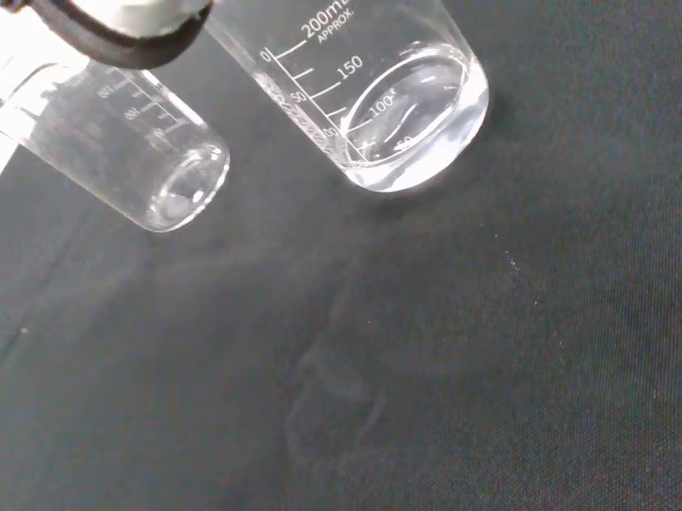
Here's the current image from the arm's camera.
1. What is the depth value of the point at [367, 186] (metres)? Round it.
0.24 metres
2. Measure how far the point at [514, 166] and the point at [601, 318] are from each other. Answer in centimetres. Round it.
7 centimetres
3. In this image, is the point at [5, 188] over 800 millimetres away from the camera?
nope
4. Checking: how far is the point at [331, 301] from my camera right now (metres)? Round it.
0.23 metres
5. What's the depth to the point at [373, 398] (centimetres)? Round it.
20 centimetres
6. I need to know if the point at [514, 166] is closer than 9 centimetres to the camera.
nope
